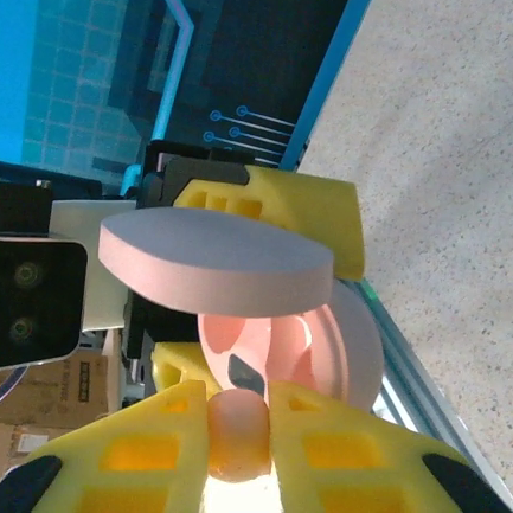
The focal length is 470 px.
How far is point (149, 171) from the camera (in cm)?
18.1
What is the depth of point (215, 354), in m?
0.129
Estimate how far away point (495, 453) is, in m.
0.344
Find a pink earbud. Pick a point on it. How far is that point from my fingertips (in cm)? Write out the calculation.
Where the fingertips would meet: at (239, 405), depth ≈ 9.3 cm
Pink earbud: at (236, 433), depth ≈ 8.3 cm
Forward = object depth − fingertip depth = 8.3 − 9.3 = -1.0 cm
Right of the fingertips ≈ -0.1 cm
Down from the fingertips ≈ 0.1 cm
Total distance = √(forward² + right² + down²) = √((-1.0)² + (-0.1)² + 0.1²) = 1.0 cm
